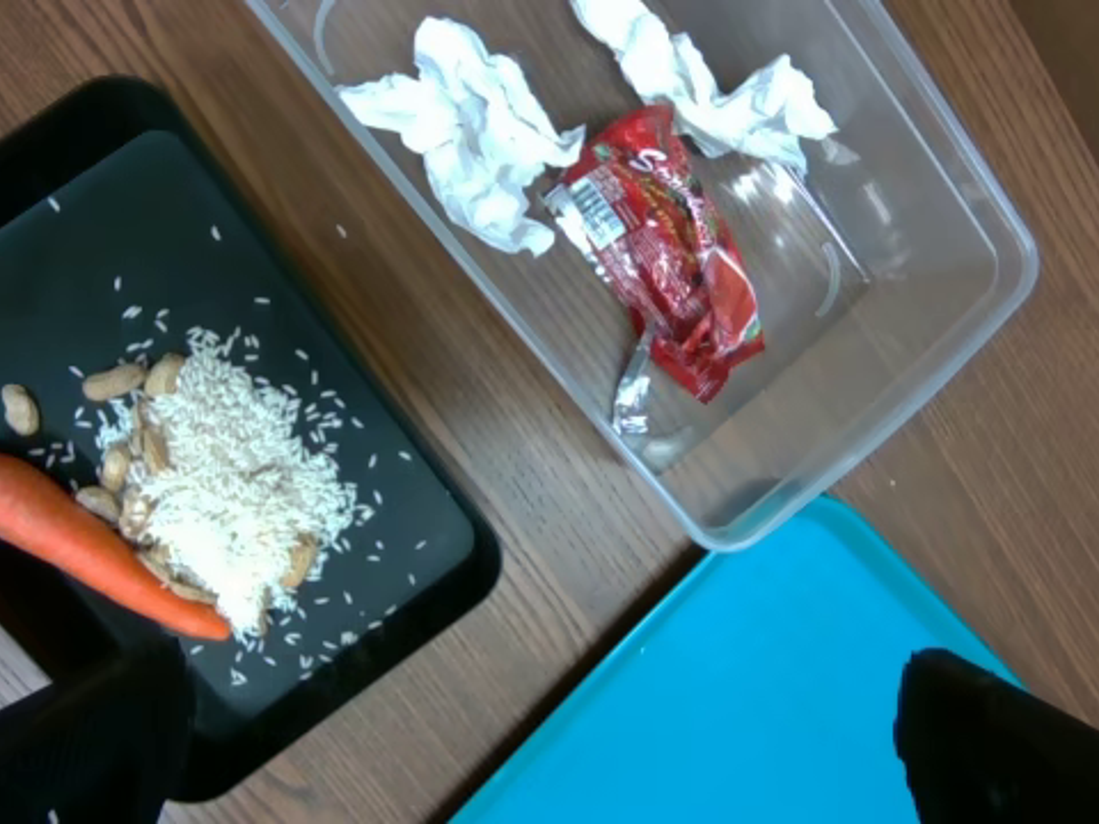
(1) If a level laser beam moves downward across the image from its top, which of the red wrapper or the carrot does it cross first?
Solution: the red wrapper
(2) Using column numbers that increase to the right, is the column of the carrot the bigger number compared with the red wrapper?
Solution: no
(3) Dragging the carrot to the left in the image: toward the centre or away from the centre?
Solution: away from the centre
